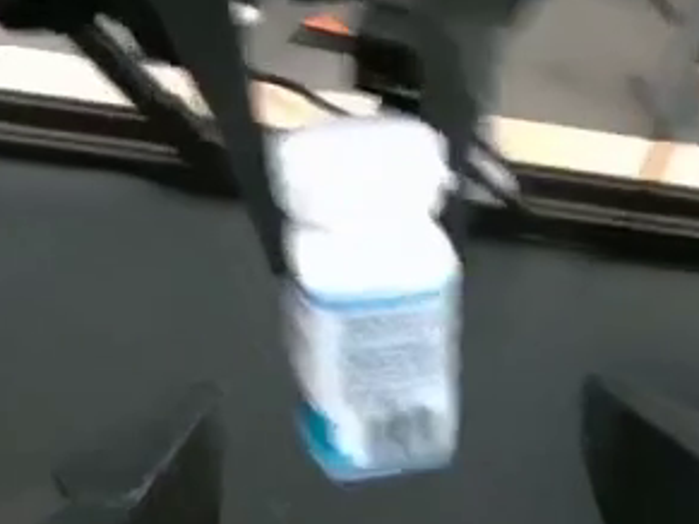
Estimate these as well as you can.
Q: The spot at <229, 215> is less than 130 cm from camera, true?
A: Yes.
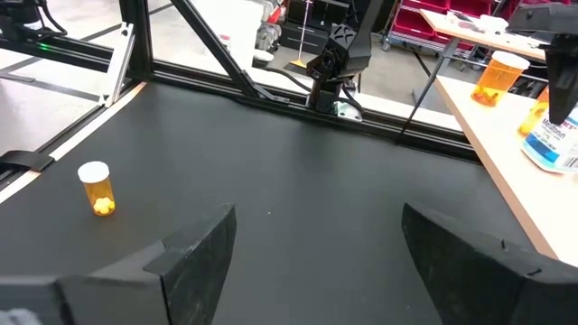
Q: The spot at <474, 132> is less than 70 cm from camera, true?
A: Yes.
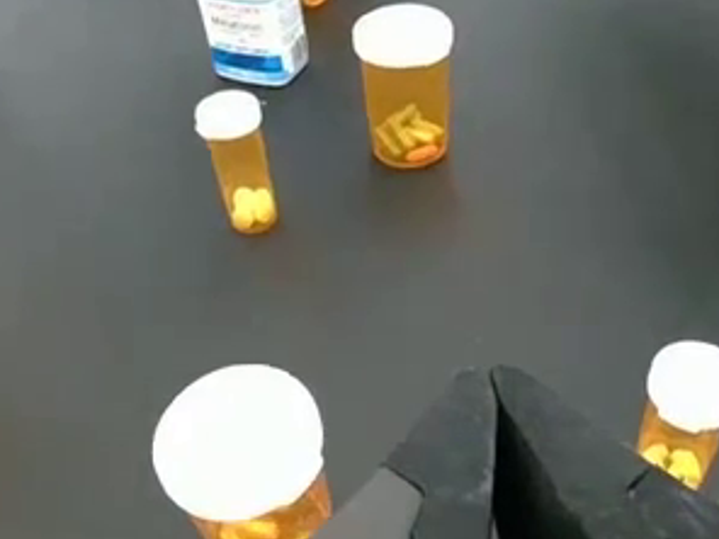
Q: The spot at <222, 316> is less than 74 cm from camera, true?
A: Yes.
